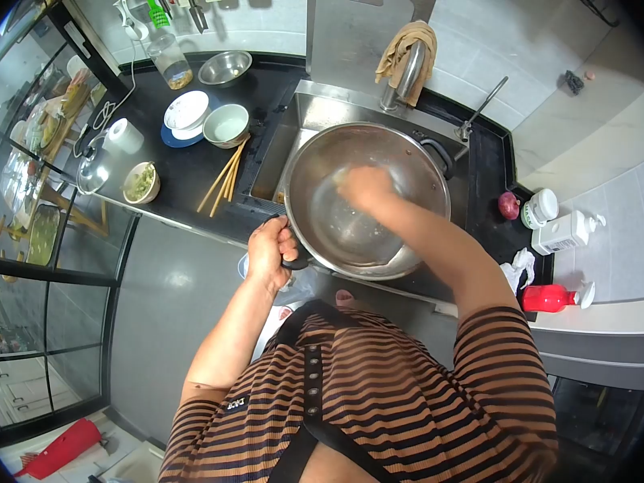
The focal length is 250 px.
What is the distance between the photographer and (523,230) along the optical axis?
1.917ft

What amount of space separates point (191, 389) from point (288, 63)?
843mm

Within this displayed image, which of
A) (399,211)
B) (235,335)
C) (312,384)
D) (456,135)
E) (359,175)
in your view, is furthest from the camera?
(456,135)

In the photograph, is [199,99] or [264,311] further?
[199,99]

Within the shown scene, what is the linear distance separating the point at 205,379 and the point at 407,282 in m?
0.46

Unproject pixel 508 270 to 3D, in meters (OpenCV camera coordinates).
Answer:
(0.509, 0.077, 0.532)

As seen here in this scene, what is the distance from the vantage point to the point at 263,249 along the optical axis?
1.041 feet

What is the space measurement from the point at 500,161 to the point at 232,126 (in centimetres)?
81.2

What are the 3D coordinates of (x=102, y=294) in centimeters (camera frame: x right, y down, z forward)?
(-143.3, 34.6, 112.9)

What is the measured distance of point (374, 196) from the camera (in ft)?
1.23

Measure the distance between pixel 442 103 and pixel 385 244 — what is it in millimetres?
529

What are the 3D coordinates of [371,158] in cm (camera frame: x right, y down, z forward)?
(10.3, -17.0, 48.2)

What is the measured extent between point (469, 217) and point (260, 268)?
1.806 feet

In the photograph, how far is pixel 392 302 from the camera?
131.7 cm

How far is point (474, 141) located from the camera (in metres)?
0.61

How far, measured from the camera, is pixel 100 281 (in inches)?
45.15

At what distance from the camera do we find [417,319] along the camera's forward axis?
1.14 meters

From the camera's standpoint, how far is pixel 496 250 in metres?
0.55

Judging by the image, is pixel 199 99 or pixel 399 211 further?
pixel 199 99

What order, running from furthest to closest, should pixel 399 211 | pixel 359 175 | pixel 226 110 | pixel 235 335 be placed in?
pixel 226 110
pixel 359 175
pixel 399 211
pixel 235 335

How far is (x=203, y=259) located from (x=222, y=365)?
46.93 inches

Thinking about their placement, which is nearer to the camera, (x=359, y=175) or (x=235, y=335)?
(x=235, y=335)

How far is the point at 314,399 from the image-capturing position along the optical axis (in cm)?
21.1
